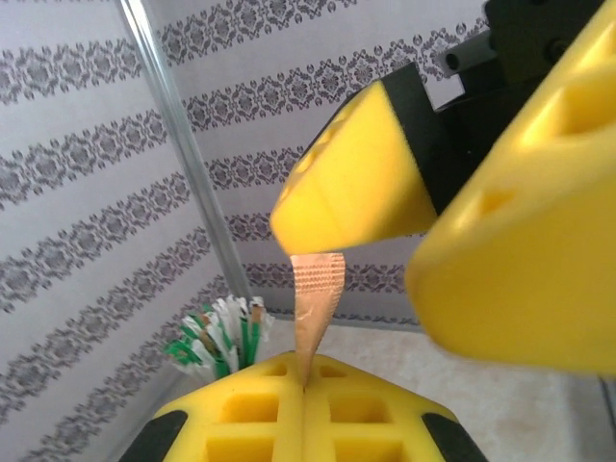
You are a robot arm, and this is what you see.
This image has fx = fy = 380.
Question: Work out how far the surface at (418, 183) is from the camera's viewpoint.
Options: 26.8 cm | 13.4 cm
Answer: 13.4 cm

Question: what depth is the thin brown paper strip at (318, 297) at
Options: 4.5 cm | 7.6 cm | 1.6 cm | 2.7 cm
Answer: 7.6 cm

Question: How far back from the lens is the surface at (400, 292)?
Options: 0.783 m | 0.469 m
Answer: 0.783 m

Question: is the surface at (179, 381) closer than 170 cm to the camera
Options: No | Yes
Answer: Yes

